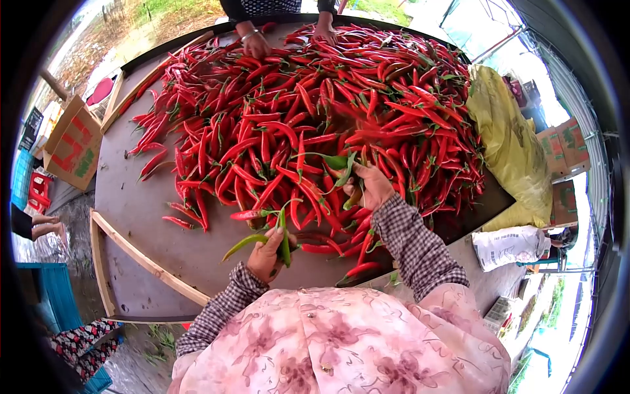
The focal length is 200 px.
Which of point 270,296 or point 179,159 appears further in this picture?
point 179,159

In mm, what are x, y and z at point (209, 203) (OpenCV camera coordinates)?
(-291, -2, 487)

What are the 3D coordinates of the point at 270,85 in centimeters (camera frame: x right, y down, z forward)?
(-16.0, -39.5, 58.0)

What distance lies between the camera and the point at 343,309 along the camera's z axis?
238 mm

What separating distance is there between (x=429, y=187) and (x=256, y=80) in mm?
654

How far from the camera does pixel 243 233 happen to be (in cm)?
49.7

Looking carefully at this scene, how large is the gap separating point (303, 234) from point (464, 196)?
1.893 ft

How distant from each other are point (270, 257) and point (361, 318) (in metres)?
0.203

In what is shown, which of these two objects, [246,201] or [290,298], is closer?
[290,298]

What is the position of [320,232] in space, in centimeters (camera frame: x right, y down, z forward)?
(0.5, 7.4, 52.1)

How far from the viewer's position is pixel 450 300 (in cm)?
21.3

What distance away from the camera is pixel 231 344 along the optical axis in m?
0.214

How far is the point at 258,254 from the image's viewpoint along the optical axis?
0.357 metres

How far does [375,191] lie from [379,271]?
0.936ft

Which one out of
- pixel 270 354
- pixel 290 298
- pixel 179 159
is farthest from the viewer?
pixel 179 159

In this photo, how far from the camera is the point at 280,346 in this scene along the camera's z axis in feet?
0.609

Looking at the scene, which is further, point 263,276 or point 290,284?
point 290,284

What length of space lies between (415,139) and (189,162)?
670 millimetres

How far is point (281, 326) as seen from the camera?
0.716ft

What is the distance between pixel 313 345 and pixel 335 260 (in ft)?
1.159

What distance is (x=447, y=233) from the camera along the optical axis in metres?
0.579

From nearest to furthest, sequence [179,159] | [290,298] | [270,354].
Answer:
[270,354], [290,298], [179,159]

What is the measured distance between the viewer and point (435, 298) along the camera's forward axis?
239 mm
